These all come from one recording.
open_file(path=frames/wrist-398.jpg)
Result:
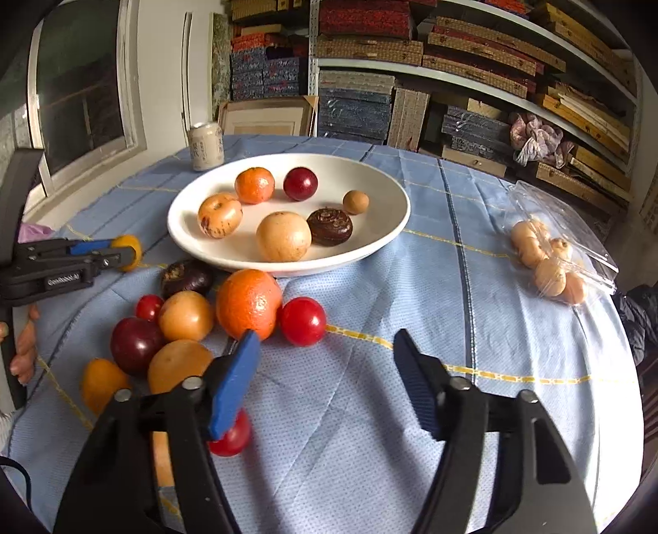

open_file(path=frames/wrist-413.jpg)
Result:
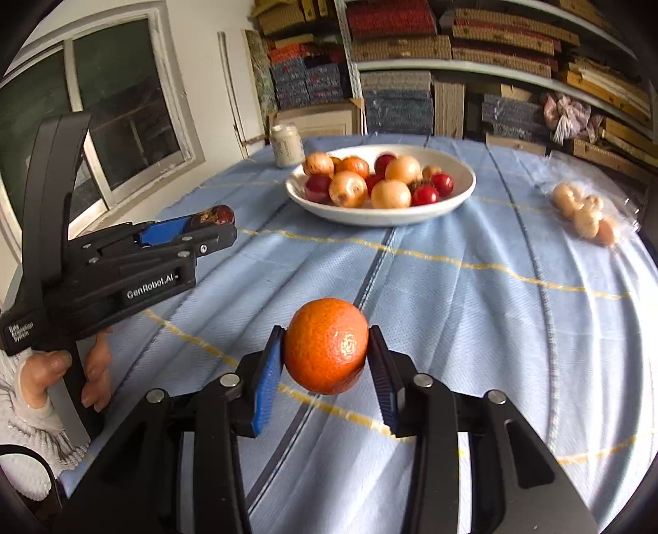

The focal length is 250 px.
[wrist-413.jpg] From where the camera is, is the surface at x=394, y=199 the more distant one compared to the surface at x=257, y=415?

yes

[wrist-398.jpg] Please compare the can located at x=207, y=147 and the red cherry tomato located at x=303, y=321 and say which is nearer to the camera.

red cherry tomato

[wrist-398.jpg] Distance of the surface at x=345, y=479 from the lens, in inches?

3.8

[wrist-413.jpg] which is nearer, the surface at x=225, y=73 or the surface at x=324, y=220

surface at x=324, y=220

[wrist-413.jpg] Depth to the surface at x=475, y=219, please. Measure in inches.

10.0

